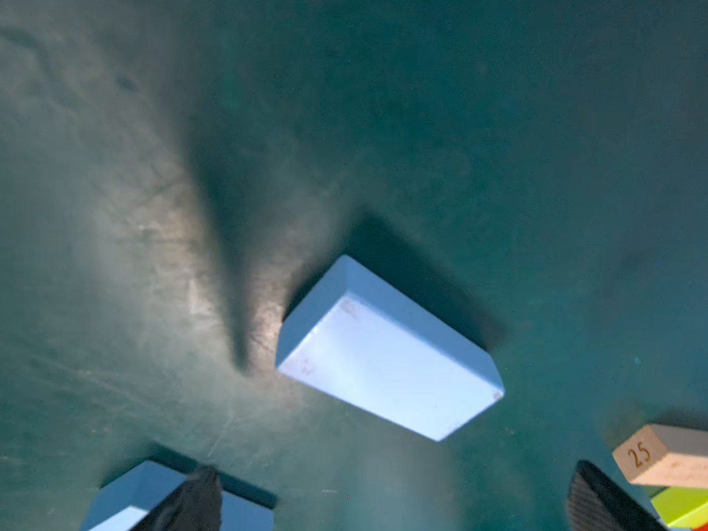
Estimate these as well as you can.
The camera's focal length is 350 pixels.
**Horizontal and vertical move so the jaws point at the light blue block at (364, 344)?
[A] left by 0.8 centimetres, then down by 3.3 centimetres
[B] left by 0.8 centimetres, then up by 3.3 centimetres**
[B] left by 0.8 centimetres, then up by 3.3 centimetres

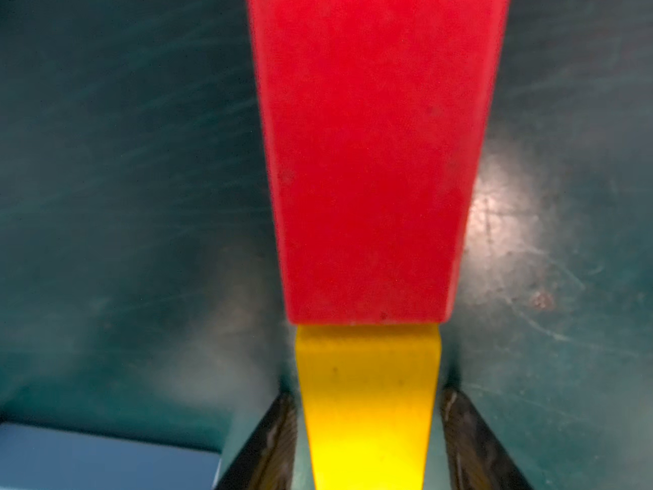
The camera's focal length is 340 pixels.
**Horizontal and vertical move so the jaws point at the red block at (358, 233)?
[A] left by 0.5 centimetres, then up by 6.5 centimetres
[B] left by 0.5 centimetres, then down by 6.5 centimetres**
[A] left by 0.5 centimetres, then up by 6.5 centimetres

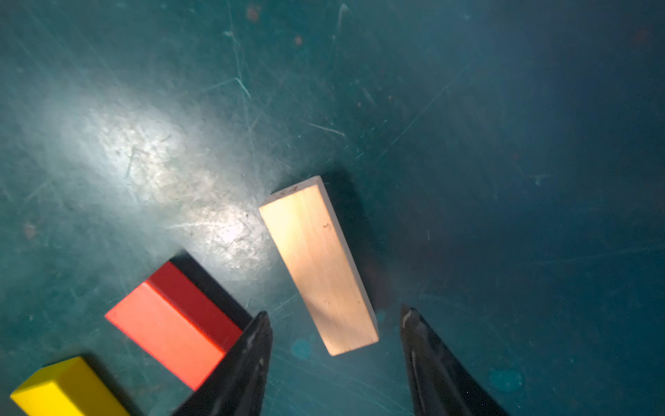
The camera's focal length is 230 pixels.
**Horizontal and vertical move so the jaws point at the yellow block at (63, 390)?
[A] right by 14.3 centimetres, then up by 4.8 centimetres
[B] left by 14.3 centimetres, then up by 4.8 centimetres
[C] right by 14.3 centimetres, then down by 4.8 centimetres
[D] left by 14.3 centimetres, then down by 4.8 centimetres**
[D] left by 14.3 centimetres, then down by 4.8 centimetres

